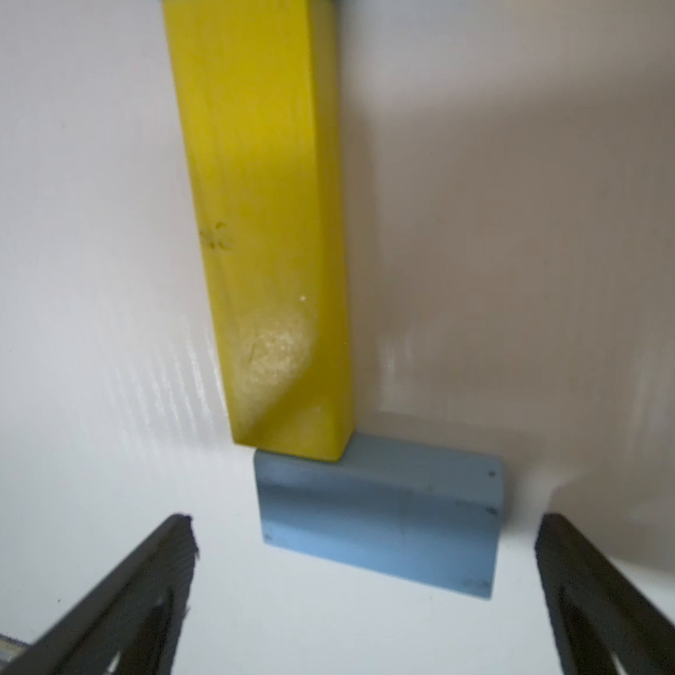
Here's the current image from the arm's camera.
1. Exercise: find the lateral displacement from the fingertips to the yellow block at x=252, y=33.
0.8 inches to the left
2. how much further forward from fingertips to the yellow block at x=252, y=33
0.9 inches
3. In the wrist cam view, is the yellow block at x=252, y=33 up or down from where the gripper points, and by how much?
3.9 inches up
